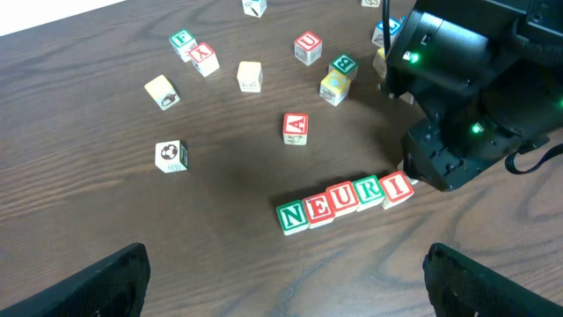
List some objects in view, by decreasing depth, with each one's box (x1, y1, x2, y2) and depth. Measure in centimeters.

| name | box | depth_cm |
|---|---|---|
| white soccer ball block | [169, 29, 197, 63] | 42.1 |
| white soccer ball block | [372, 18, 402, 48] | 41.4 |
| white soccer ball block | [188, 42, 220, 77] | 40.8 |
| white soccer ball block | [295, 31, 322, 66] | 40.7 |
| white soccer ball block | [237, 62, 263, 92] | 39.3 |
| green letter block | [329, 54, 359, 80] | 39.0 |
| white soccer ball block | [144, 75, 180, 111] | 39.0 |
| white soccer ball block | [319, 70, 351, 107] | 37.8 |
| white soccer ball block | [282, 114, 309, 145] | 35.5 |
| white soccer ball block | [155, 140, 189, 173] | 34.7 |
| green letter block | [354, 175, 385, 211] | 32.2 |
| red letter block | [326, 181, 360, 217] | 32.0 |
| red letter block | [303, 193, 335, 229] | 31.5 |
| green letter block | [276, 201, 309, 235] | 31.3 |

